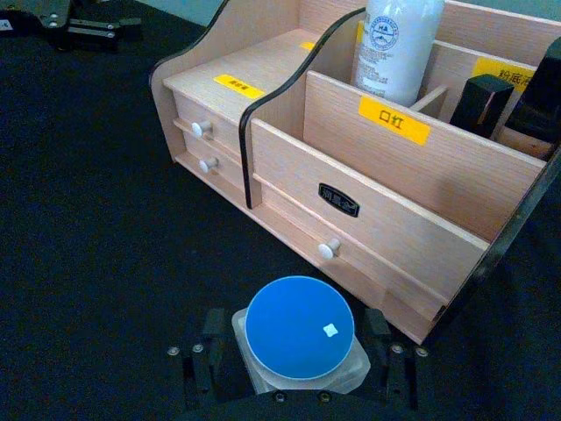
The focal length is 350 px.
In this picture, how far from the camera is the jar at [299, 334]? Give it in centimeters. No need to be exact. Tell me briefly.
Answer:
About 16 cm.
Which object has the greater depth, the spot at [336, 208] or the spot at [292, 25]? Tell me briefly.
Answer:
The spot at [292, 25] is deeper.
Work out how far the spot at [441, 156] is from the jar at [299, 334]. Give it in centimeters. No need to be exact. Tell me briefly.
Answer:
Estimated: 13 cm.
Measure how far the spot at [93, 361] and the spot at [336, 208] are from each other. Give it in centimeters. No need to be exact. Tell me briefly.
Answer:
18 cm
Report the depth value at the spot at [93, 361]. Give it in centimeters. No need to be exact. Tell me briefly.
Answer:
It's 21 cm away.
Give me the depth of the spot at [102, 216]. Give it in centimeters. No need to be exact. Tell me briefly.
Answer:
The depth is 30 cm.
